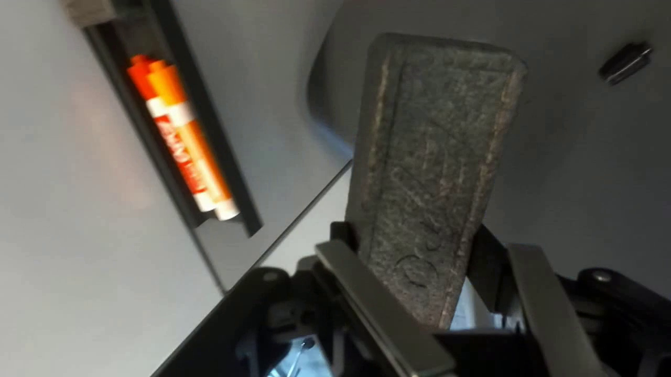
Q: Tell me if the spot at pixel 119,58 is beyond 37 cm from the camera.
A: no
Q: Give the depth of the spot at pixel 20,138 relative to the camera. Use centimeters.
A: 25.8 cm
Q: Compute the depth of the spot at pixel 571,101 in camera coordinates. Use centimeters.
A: 29.4 cm
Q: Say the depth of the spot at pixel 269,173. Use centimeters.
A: 44.8 cm
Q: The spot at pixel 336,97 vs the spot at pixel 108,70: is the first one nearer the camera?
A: no
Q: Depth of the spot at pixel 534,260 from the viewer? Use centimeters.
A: 12.8 cm
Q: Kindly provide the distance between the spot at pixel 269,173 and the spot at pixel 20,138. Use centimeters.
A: 23.3 cm
